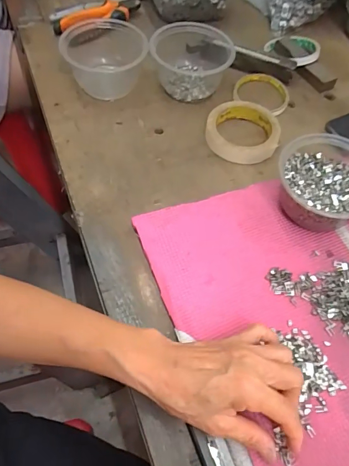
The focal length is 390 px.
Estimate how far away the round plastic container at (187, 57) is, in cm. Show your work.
Edges: (150, 53), (235, 53)
Physical size: about 12.5 cm
Size in pixels = 235 - 150 = 85 px
Depth = focal length * physical size / size in pixels = 390 * 12.5 / 85 = 57.4 cm
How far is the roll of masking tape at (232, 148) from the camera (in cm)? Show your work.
Edges: (204, 133), (280, 133)
Physical size: about 10.3 cm
Size in pixels = 280 - 204 = 76 px
Depth = focal length * physical size / size in pixels = 390 * 10.3 / 76 = 52.9 cm
